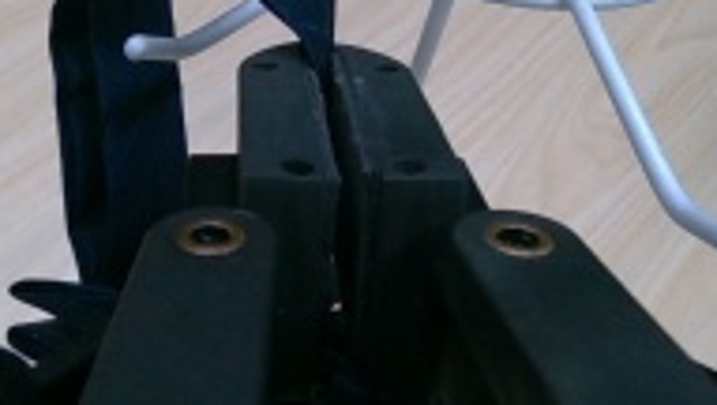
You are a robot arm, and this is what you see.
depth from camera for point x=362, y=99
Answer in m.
Looks like 0.101m.
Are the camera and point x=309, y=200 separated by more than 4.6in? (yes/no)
no
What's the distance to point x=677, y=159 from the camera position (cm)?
Point x=677, y=159 sits about 41.8cm away.
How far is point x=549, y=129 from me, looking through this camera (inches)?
It's 16.2in away.
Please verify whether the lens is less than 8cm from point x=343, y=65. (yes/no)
no
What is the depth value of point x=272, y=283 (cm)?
The camera is 7.2cm from point x=272, y=283.
